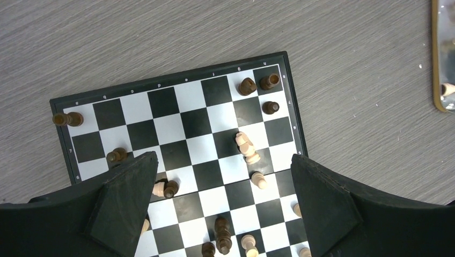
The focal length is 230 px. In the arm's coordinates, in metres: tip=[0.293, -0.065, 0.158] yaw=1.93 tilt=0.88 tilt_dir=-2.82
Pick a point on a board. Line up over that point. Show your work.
Board: at (177, 114)
Spot straight below the gripper: (218, 145)
Error right in the picture ≈ -0.047 m
Error up in the picture ≈ 0.036 m
Picture right, in the arm's axes = (cos(yaw), sin(yaw)) = (cos(1.93), sin(1.93)) = (-0.352, 0.936)
Picture up, in the arm's axes = (-sin(yaw), cos(yaw)) = (-0.936, -0.352)
Move = error right * picture right + error up * picture up = -0.047 * (-0.352, 0.936) + 0.036 * (-0.936, -0.352) = (-0.017, -0.057) m
New position = tip + move = (0.293, -0.065) + (-0.017, -0.057) = (0.276, -0.122) m
Distance to move = sqrt((-0.017)^2 + (-0.057)^2) = 0.059 m
Lined up before the move (within 0.02 m)? 0.059 >= 0.02, so no
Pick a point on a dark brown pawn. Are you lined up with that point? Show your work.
Dark brown pawn: at (71, 119)
Spot straight below the gripper: (218, 145)
Error right in the picture ≈ -0.158 m
Error up in the picture ≈ 0.029 m
Picture right, in the arm's axes = (cos(yaw), sin(yaw)) = (cos(1.93), sin(1.93)) = (-0.352, 0.936)
Picture up, in the arm's axes = (-sin(yaw), cos(yaw)) = (-0.936, -0.352)
Move = error right * picture right + error up * picture up = -0.158 * (-0.352, 0.936) + 0.029 * (-0.936, -0.352) = (0.028, -0.158) m
New position = tip + move = (0.293, -0.065) + (0.028, -0.158) = (0.321, -0.223) m
Distance to move = sqrt(0.028^2 + (-0.158)^2) = 0.160 m
Lined up (within 0.02 m)? 0.160 >= 0.02, so no
